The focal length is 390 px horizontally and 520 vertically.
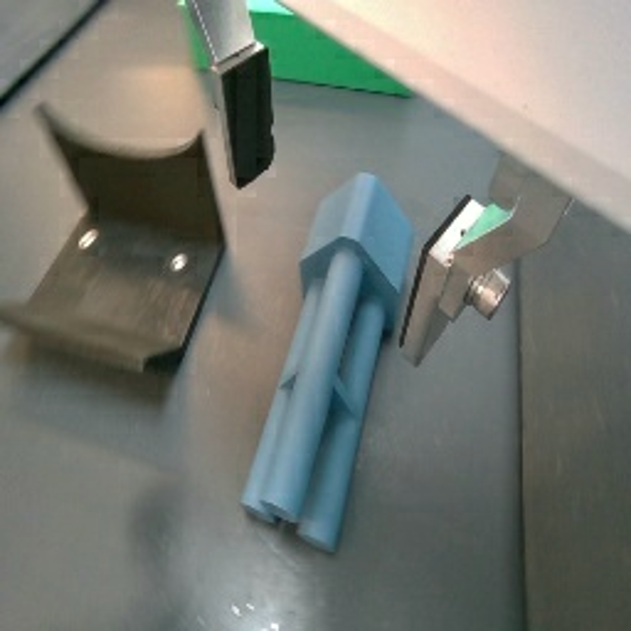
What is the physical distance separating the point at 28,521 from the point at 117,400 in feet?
0.208

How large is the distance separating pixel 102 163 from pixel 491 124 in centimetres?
26.8

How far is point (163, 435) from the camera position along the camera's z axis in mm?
226

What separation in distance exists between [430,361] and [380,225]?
72 mm

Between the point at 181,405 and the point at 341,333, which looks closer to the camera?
the point at 341,333

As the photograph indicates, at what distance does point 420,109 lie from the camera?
362 millimetres

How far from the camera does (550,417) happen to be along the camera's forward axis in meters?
0.200

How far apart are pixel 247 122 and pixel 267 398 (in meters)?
0.127

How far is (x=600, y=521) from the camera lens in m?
0.164

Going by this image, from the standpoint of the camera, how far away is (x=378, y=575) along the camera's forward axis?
18.9cm

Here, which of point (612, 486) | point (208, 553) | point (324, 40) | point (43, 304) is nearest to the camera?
point (612, 486)

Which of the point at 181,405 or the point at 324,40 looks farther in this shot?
the point at 324,40

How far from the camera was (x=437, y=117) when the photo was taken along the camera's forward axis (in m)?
0.355

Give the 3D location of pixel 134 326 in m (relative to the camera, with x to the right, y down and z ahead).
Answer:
(-0.115, 0.005, 0.253)

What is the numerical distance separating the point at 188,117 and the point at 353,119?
0.522ft

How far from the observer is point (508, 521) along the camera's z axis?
0.197 m

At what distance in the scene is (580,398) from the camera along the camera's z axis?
192 mm

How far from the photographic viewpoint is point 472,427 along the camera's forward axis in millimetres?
220

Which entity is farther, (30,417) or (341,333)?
(30,417)

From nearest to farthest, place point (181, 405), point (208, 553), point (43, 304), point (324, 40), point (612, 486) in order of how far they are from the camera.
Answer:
point (612, 486), point (208, 553), point (181, 405), point (43, 304), point (324, 40)

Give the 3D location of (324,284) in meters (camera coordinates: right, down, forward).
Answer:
(0.009, -0.013, 0.213)

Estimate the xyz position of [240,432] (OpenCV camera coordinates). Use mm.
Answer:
(-40, 51, 225)
